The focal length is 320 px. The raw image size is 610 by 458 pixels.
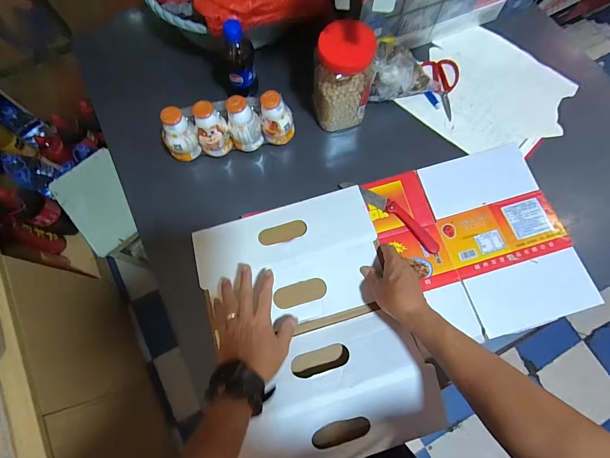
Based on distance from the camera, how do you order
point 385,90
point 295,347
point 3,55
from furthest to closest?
point 3,55 > point 385,90 > point 295,347

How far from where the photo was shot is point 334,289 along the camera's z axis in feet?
1.734

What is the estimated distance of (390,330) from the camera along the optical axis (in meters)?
0.486

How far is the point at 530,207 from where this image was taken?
22.91 inches

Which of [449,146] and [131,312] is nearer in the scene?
[449,146]

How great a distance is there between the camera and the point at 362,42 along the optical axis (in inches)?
19.91

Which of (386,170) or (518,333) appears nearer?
(518,333)

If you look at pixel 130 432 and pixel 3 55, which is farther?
pixel 3 55

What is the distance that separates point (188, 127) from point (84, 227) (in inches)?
26.24

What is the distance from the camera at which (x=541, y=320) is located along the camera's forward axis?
52.5 centimetres

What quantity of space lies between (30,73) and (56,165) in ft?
1.082

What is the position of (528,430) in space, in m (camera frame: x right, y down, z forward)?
(0.210, 0.190, 0.301)

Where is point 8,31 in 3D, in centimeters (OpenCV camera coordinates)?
(-90.4, -60.3, 97.5)

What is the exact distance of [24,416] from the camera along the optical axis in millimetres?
660

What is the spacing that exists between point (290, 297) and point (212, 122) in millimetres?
322

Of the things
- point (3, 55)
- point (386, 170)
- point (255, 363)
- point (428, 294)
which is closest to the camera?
point (255, 363)

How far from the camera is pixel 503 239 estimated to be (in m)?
0.566

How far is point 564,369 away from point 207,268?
1.399 m

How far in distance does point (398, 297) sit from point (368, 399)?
5.92 inches

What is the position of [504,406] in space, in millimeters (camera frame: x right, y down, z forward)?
(200, 177, 320)

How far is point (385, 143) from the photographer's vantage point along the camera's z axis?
0.720 m

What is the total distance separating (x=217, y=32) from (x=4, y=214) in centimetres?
92.2

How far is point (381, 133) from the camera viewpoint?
719mm
